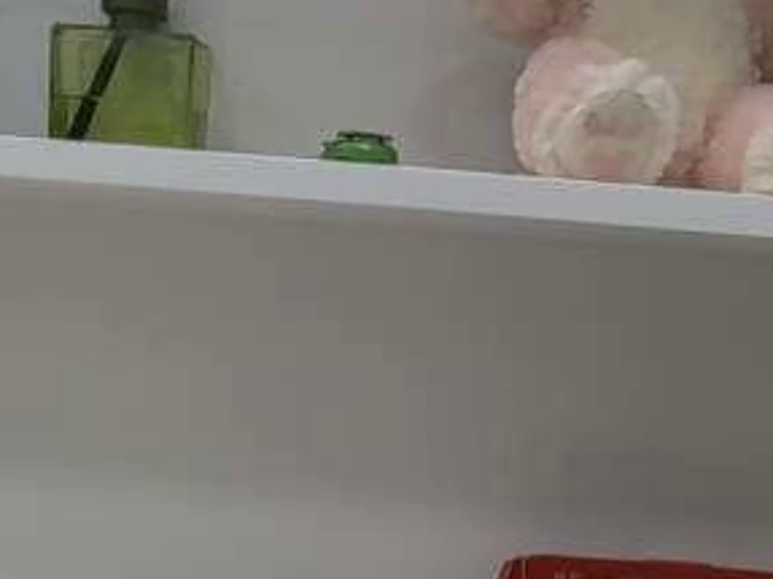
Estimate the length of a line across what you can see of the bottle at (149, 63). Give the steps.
Actual size: about 9.6 cm
Endpoints: (51, 60), (207, 66)
Size in pixels = sqrt((207 - 51)^2 + (66 - 60)^2) = 156 px
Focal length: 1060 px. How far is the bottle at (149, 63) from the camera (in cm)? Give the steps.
Depth = focal length * actual size / size in pixels = 1060 * 9.6 / 156 = 65.2 cm
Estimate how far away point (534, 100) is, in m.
0.509
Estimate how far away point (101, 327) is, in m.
0.711
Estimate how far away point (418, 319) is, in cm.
70.7
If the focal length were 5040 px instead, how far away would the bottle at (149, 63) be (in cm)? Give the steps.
Depth = focal length * actual size / size in pixels = 5040 * 9.6 / 156 = 310.2 cm
